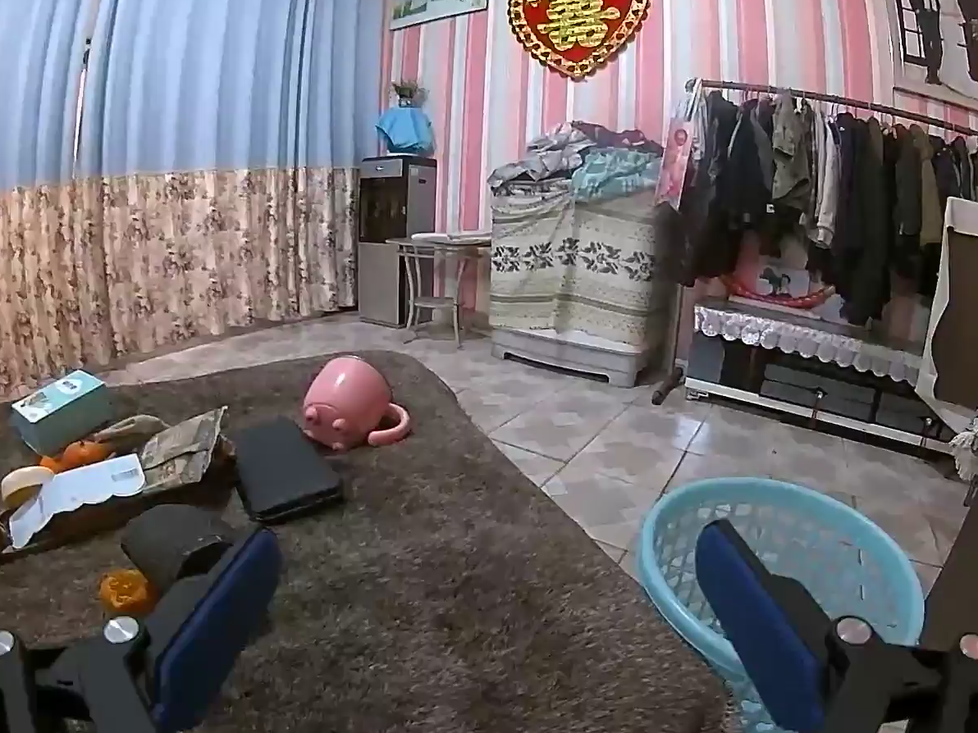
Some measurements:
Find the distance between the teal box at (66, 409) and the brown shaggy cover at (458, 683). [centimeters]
48.1 cm
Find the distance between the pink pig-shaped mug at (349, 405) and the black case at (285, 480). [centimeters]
9.9 cm
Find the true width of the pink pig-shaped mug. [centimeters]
8.6 cm
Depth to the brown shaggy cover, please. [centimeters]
23.4 cm
